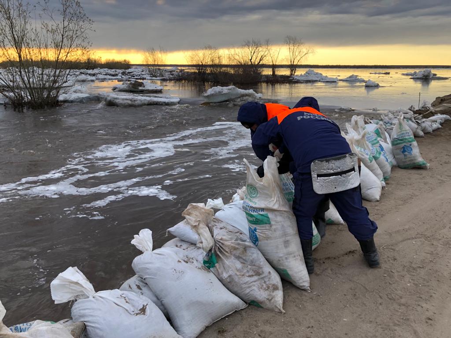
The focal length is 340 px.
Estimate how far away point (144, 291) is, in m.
2.02
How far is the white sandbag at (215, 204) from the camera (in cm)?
313.5
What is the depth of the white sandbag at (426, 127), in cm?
678.1
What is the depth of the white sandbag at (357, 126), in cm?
450.8
